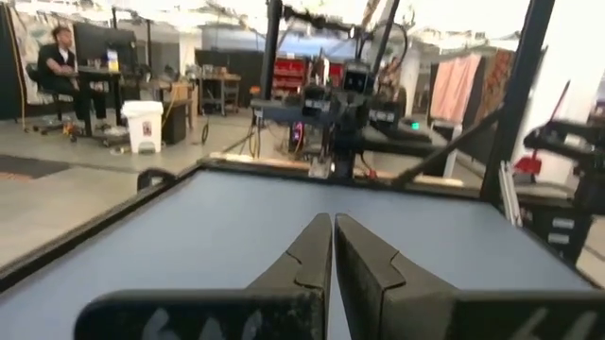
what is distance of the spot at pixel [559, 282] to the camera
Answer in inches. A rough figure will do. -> 17in
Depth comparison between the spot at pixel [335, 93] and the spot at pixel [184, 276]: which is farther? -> The spot at pixel [335, 93]
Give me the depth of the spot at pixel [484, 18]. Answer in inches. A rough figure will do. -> 144in
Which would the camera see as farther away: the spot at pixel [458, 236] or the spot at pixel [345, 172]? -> The spot at pixel [345, 172]
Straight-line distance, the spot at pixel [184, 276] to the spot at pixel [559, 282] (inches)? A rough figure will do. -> 21in
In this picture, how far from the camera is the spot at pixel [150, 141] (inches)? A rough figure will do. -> 157in
